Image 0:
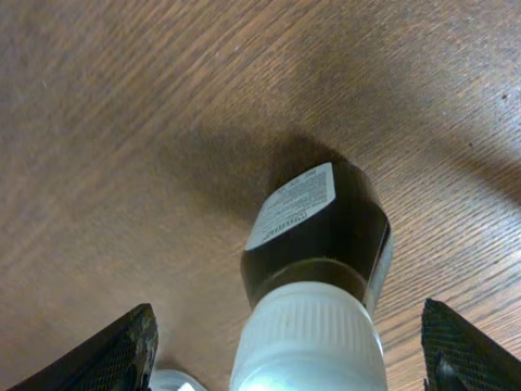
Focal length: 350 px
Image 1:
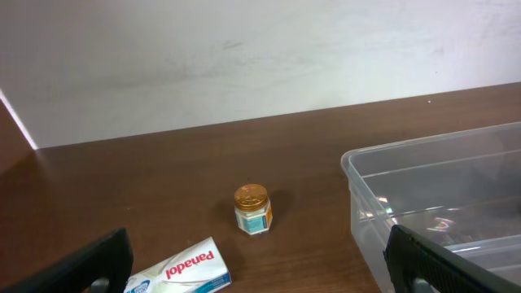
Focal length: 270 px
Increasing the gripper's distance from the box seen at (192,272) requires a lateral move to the right.
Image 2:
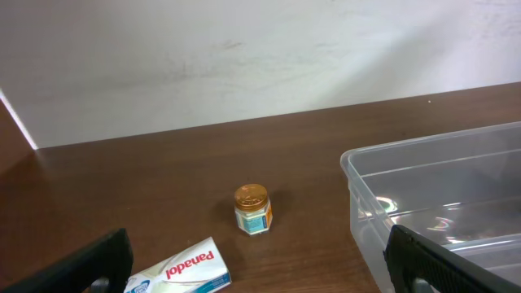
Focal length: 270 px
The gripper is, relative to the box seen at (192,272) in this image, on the right.
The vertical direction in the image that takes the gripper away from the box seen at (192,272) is up.
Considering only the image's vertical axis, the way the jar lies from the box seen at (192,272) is up.
